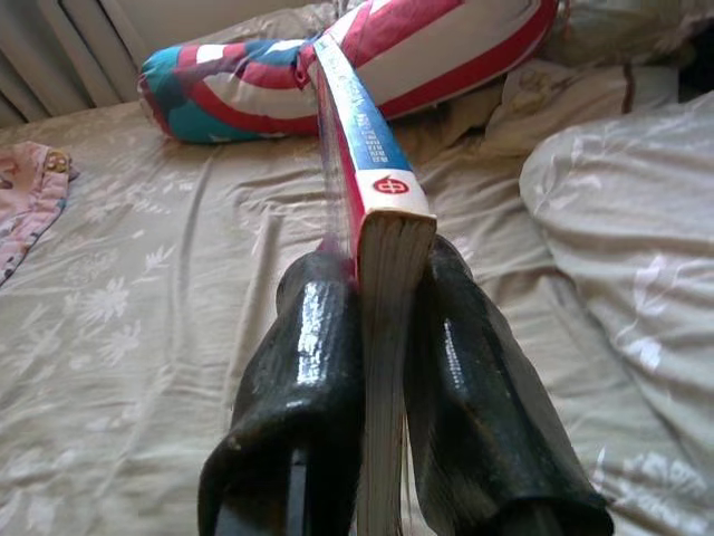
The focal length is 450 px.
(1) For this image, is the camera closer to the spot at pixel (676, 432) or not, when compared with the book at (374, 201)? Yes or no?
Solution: No.
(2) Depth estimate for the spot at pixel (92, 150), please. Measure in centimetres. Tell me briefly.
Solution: The camera sees the spot at pixel (92, 150) at a depth of 113 centimetres.
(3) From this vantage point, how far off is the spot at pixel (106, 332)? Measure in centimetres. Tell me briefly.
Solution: The camera sees the spot at pixel (106, 332) at a depth of 62 centimetres.
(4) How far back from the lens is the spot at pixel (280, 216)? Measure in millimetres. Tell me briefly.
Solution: Seen from the camera, the spot at pixel (280, 216) lies at a depth of 744 millimetres.
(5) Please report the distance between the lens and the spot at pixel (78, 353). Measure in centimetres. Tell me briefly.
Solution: Measured from the camera, the spot at pixel (78, 353) is 59 centimetres away.
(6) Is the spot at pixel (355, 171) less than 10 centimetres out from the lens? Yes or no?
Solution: Yes.
